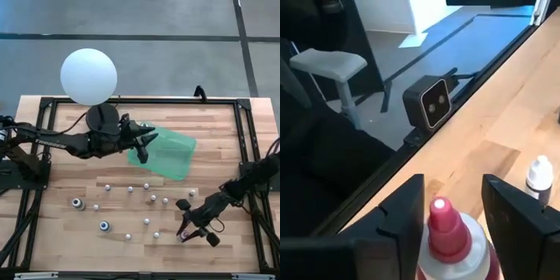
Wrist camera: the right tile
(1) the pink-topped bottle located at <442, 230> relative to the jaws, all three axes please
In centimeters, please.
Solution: You'd move 0.7 cm to the left, 0.1 cm down and 2.8 cm back.
